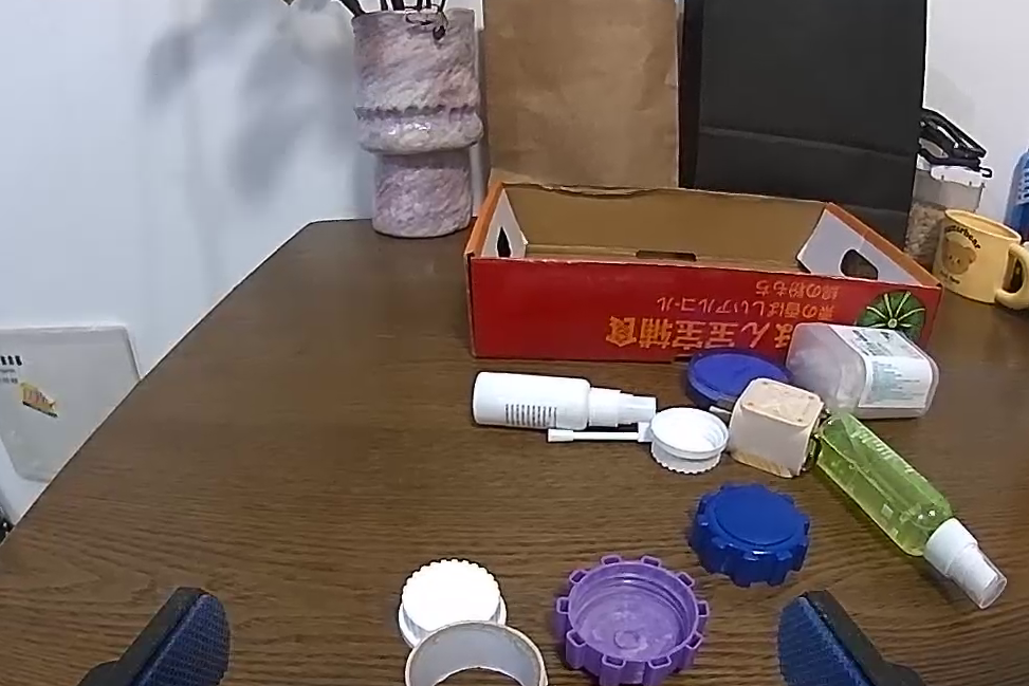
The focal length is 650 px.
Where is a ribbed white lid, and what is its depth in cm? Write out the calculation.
Pixel: (451, 599)
Endpoints: (398, 610), (499, 585)
Span in pixels = sqrt((499 - 398)^2 + (610 - 585)^2) = 104 px
Real span: about 3.9 cm
Distance = focal length * real span / span in pixels = 650 * 3.9 / 104 = 24.4 cm
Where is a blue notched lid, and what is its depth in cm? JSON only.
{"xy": [750, 531], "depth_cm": 25.6}
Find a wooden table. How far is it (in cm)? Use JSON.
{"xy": [316, 388], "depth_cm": 39.5}
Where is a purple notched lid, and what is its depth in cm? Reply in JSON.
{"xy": [630, 620], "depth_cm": 22.2}
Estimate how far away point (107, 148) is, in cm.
72.4
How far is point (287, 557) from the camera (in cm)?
27.0
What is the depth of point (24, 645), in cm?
21.2
